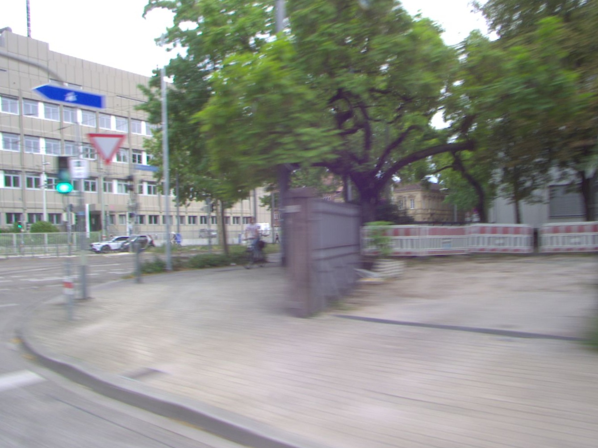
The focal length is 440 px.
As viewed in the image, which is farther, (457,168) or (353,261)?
(457,168)

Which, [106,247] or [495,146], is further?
[106,247]

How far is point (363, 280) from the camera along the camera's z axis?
415 inches

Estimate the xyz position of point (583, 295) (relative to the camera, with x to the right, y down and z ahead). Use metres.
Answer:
(4.95, 1.20, 7.19)

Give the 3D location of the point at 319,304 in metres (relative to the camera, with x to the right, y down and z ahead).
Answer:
(0.33, 1.20, 6.79)

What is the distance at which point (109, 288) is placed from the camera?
1248cm

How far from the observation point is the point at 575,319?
5.81m

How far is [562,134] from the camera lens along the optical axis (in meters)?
16.5

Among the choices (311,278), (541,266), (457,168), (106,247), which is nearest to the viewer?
(311,278)

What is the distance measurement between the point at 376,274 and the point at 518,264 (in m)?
3.88

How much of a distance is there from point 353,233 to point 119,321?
4581 millimetres

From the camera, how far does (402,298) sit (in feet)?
27.1

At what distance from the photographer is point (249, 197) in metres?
13.2

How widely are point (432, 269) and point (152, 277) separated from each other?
30.6 ft

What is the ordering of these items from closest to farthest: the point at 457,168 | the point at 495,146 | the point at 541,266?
1. the point at 541,266
2. the point at 495,146
3. the point at 457,168

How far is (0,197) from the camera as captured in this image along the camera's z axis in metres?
59.2

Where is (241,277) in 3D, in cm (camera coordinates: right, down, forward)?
(-164, 149, 1277)

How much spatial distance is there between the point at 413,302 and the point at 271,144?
6405 millimetres

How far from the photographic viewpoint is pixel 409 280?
983 cm

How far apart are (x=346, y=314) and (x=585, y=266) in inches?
285

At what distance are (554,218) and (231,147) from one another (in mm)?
28771

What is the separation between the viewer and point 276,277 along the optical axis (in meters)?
12.1
